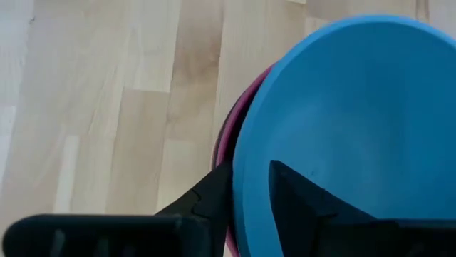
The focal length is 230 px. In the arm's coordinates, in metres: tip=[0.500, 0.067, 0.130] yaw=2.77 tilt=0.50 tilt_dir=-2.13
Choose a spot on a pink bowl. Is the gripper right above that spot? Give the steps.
Pink bowl: pixel (231, 127)
Going straight down, the gripper lands at: (227, 167)
Error right in the picture: about -0.009 m
Error up in the picture: about 0.021 m
Picture right, in the arm's axes = (cos(yaw), sin(yaw)) = (cos(2.77), sin(2.77)) = (-0.932, 0.363)
Picture up, in the arm's axes = (-sin(yaw), cos(yaw)) = (-0.363, -0.932)
Move = error right * picture right + error up * picture up = -0.009 * (-0.932, 0.363) + 0.021 * (-0.363, -0.932) = (0.001, -0.023) m
New position = tip + move = (0.500, 0.067) + (0.001, -0.023) = (0.501, 0.044) m
Length of the move = sqrt(0.001^2 + (-0.023)^2) = 0.023 m
Lined up (within 0.02 m)? 0.023 >= 0.02, so no
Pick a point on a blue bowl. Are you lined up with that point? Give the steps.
Blue bowl: pixel (350, 118)
Going straight down, the gripper lands at: (227, 167)
Error right in the picture: about 0.074 m
Error up in the picture: about 0.033 m
Picture right, in the arm's axes = (cos(yaw), sin(yaw)) = (cos(2.77), sin(2.77)) = (-0.932, 0.363)
Picture up, in the arm's axes = (-sin(yaw), cos(yaw)) = (-0.363, -0.932)
Move = error right * picture right + error up * picture up = 0.074 * (-0.932, 0.363) + 0.033 * (-0.363, -0.932) = (-0.081, -0.004) m
New position = tip + move = (0.500, 0.067) + (-0.081, -0.004) = (0.419, 0.063) m
Length of the move = sqrt((-0.081)^2 + (-0.004)^2) = 0.081 m
Lined up (within 0.02 m)? 0.081 >= 0.02, so no
